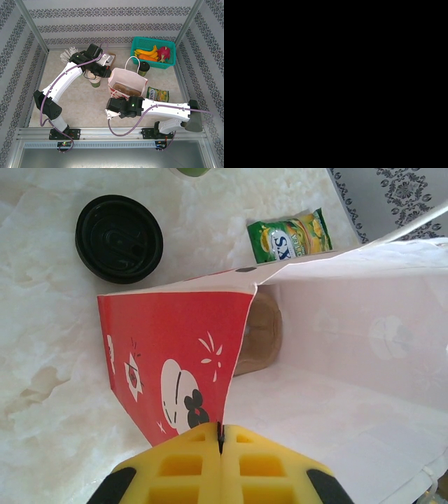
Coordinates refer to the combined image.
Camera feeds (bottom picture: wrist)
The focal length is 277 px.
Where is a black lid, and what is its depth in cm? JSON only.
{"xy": [120, 238], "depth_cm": 30.5}
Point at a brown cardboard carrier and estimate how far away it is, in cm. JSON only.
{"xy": [260, 335], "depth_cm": 36.9}
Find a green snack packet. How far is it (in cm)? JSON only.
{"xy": [290, 232], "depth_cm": 42.6}
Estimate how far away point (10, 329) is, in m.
0.271
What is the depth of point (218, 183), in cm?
39.9
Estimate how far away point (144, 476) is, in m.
0.061
